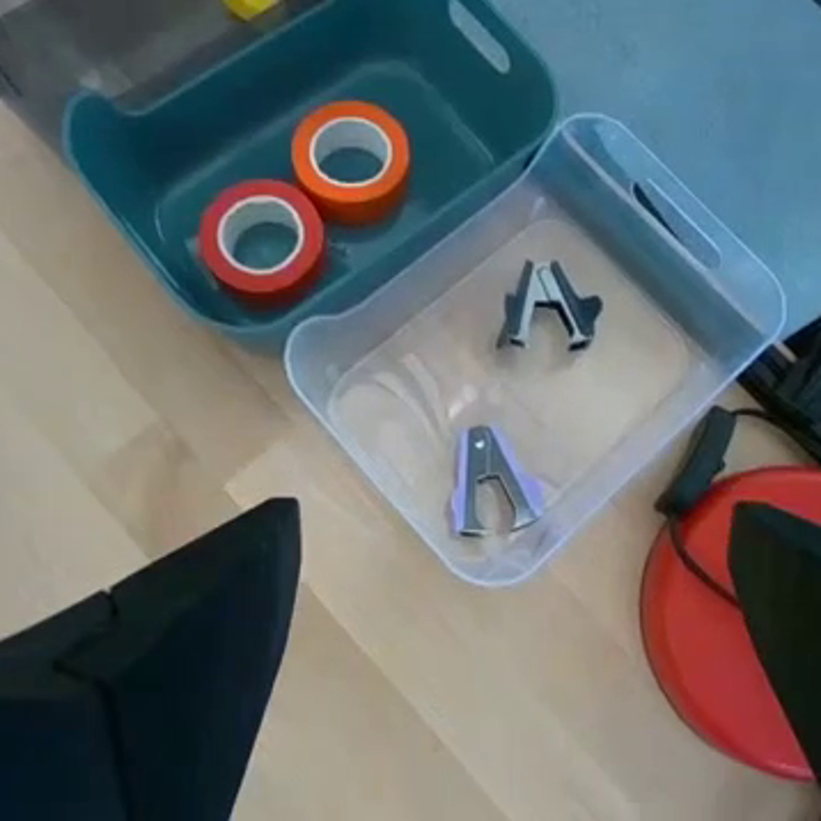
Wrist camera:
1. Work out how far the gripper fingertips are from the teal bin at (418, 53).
37.3 cm
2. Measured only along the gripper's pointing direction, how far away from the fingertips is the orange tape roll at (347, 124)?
32.4 cm
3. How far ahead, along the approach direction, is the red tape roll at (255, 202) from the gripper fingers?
29.4 cm
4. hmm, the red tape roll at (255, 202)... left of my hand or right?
Left
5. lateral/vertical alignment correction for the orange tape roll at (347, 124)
6.7 cm left; 5.7 cm up
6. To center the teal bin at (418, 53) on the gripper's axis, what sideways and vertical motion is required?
3.0 cm left; 9.4 cm up
